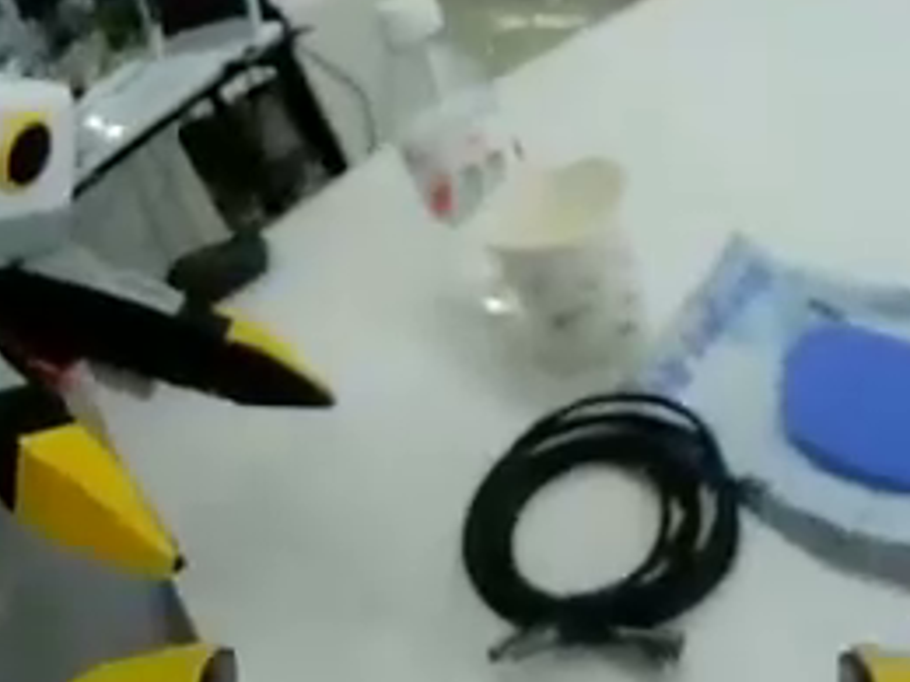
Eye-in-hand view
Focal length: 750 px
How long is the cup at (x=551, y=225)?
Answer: Roughly 9.3 cm at its longest.
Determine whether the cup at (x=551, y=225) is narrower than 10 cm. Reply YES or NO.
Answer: YES.
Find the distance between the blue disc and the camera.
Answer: Somewhere near 25.4 cm.
